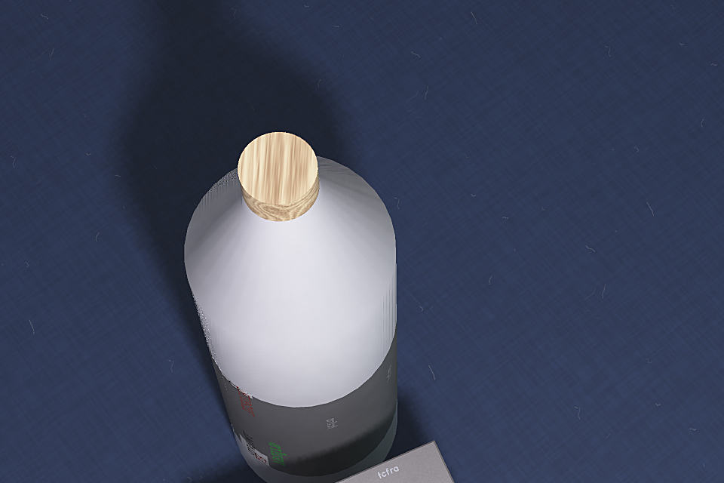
Seen from the camera, the bottle at pixel x=299, y=311 lies at a depth of 71.1 centimeters.
Seen from the camera, point x=722, y=398 lies at a depth of 95.4 centimeters.
Seen from the camera, point x=284, y=366 lies at a depth of 74.4 centimeters.
Seen from the camera, point x=360, y=283 lies at a depth of 71.9 centimeters.
Seen from the camera, point x=367, y=456 lies at a depth of 90.6 centimeters.
